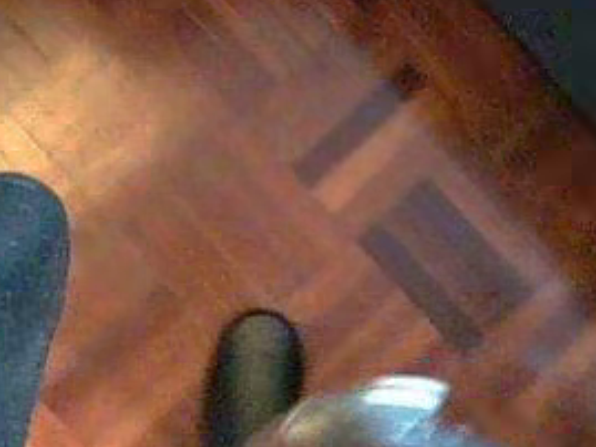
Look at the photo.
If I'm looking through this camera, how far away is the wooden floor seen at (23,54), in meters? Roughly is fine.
About 0.66 meters.
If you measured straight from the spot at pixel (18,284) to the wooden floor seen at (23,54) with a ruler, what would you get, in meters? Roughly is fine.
About 0.62 meters.
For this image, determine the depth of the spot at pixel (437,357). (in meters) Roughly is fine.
About 0.68 meters.
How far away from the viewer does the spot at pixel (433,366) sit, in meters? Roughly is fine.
About 0.68 meters.
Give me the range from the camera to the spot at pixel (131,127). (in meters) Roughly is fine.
About 0.67 meters.
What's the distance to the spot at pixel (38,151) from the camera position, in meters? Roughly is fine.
About 0.66 meters.
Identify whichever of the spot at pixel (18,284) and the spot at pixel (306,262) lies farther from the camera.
The spot at pixel (306,262).
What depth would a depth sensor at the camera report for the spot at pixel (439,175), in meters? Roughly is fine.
About 0.69 meters.
